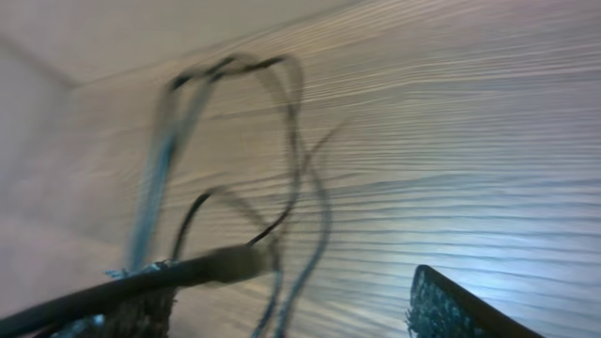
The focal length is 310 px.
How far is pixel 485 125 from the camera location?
0.841 feet

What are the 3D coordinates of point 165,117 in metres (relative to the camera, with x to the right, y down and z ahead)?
(-0.231, -0.086, 0.530)

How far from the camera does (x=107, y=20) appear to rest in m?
0.575

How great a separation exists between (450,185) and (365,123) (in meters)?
0.106

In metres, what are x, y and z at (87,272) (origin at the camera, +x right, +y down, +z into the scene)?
(-0.310, 0.155, 0.445)

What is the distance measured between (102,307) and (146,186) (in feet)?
1.466

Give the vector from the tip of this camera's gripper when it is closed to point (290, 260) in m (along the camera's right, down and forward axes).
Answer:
(-0.007, 0.054, 0.196)

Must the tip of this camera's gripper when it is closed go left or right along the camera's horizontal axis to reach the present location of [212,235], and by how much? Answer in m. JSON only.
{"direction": "left", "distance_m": 0.099}

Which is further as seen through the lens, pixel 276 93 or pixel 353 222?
pixel 276 93

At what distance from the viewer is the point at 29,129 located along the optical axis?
801 mm

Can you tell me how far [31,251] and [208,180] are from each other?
436 millimetres

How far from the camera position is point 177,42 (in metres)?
0.584

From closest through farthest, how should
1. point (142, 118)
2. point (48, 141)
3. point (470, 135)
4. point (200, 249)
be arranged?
point (470, 135), point (200, 249), point (142, 118), point (48, 141)

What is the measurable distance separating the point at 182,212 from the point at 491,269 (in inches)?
13.50

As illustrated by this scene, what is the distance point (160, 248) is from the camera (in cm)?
39.1

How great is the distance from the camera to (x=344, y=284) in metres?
0.257

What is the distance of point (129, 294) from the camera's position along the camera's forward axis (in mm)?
72

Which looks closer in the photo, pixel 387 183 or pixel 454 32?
pixel 387 183

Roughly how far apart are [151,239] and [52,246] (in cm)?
27.2

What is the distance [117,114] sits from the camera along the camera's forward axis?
642 mm

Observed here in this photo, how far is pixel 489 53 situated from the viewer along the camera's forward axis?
0.924 feet

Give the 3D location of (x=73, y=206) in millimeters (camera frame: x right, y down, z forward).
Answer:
(-415, 72, 559)

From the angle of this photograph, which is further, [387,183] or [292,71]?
[292,71]

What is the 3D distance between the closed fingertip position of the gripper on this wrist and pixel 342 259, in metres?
0.183

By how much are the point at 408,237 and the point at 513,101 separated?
0.471ft

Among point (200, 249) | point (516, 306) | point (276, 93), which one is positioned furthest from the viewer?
point (276, 93)

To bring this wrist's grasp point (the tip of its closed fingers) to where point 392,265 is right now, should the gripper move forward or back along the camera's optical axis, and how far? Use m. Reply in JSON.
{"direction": "forward", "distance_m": 0.150}
